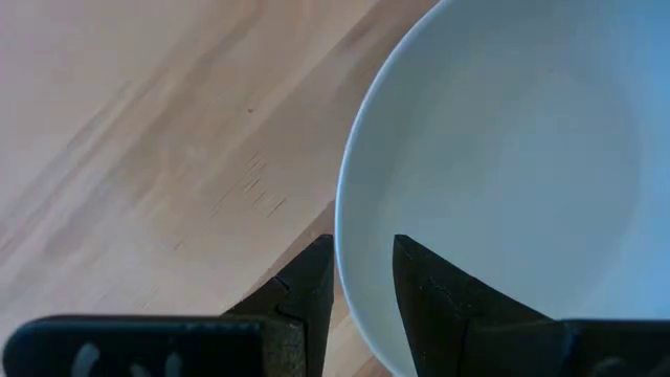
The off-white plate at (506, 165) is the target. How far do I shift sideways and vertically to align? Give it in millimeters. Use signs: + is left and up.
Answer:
(-70, +12)
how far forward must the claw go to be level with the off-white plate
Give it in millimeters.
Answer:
59
